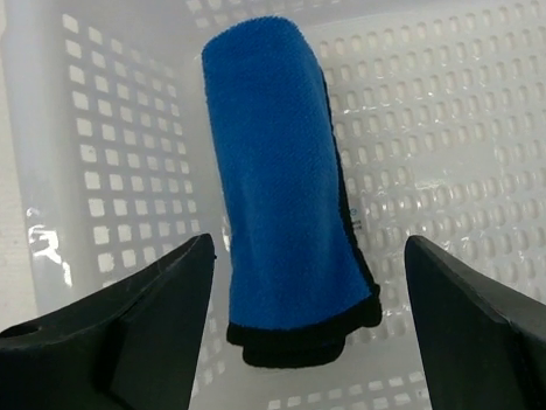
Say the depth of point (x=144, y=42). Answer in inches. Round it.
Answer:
From the lens, point (x=144, y=42) is about 8 in away.
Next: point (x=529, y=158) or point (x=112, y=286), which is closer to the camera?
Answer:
Of point (x=529, y=158) and point (x=112, y=286), the shallower in depth is point (x=112, y=286).
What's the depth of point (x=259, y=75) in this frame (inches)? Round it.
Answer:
Point (x=259, y=75) is at a depth of 8 in.
